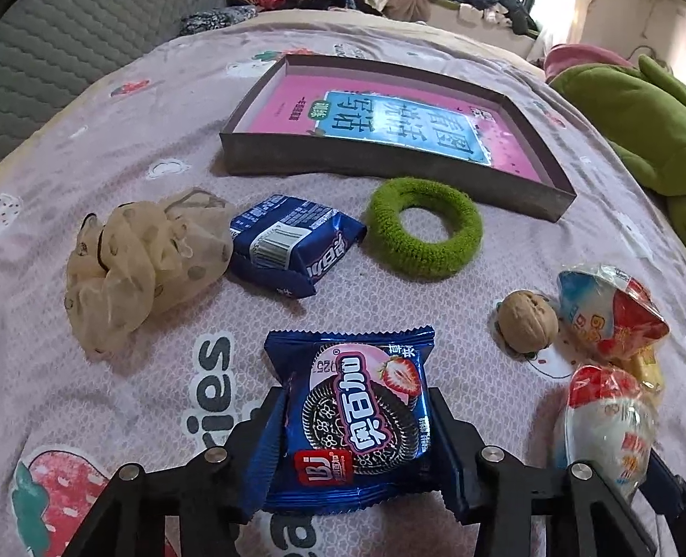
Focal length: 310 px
Okay, the surface at (514, 75) versus the surface at (436, 192): which one's closer to the camera? The surface at (436, 192)
i need the depth for the surface at (481, 456)
[centimetres] 6.7 centimetres
Could you estimate how far the surface at (269, 301) is from the camera, in centimetres? 14.9 centimetres
